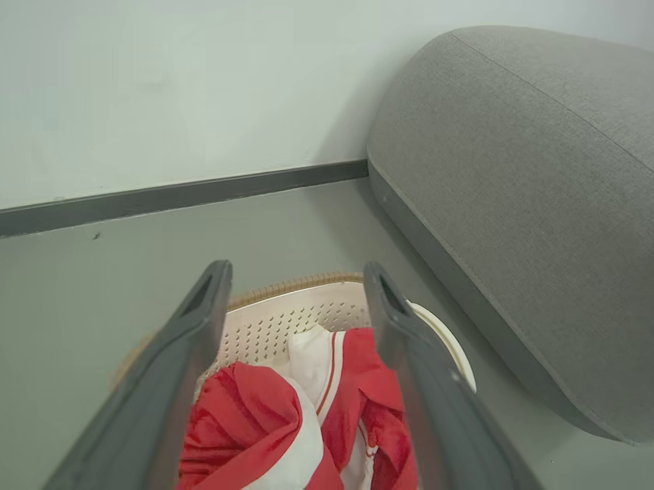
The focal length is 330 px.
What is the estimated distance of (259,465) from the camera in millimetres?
245

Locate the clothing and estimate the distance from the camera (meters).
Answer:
(259,416), 0.287 meters

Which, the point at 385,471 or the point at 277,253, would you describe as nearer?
the point at 385,471

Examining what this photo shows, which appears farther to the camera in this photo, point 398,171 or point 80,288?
point 398,171

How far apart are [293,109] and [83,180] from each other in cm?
33.3

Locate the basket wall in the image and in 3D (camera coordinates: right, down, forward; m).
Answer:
(293,317), at (-0.040, 0.085, 0.385)

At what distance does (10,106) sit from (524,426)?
2.584 ft

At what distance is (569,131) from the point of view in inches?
14.50

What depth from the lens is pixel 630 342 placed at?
33.5 cm

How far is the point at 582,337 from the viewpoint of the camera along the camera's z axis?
0.367 meters

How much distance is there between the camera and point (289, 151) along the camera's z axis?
59.8 centimetres

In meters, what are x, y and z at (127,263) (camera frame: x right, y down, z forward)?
(-0.288, 0.027, 0.451)

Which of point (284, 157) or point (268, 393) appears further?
point (284, 157)

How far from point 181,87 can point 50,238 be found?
28.9 centimetres

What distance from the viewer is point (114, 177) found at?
0.469m

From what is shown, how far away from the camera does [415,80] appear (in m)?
0.495

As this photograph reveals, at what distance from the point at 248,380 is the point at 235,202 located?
0.362 m

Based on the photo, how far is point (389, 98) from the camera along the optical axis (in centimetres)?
53.5

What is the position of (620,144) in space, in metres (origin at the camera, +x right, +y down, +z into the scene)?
(0.288, -0.099, 0.347)
